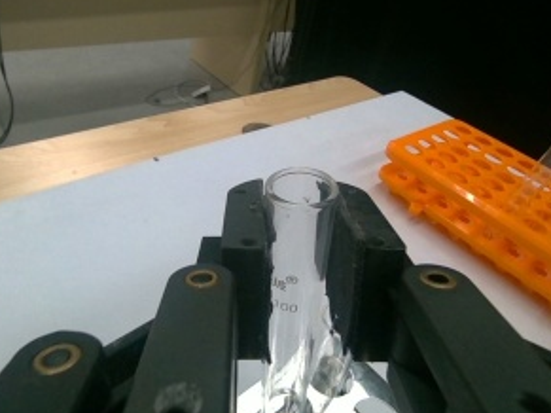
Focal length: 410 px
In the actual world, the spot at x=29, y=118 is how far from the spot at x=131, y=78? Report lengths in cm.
about 53 centimetres

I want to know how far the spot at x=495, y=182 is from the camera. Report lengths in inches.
about 14 inches

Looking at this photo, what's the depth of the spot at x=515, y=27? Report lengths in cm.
about 100 centimetres

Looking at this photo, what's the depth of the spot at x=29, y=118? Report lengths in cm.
about 152 centimetres

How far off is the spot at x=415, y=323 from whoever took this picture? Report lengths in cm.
about 7 centimetres

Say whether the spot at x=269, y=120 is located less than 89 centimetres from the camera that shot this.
yes

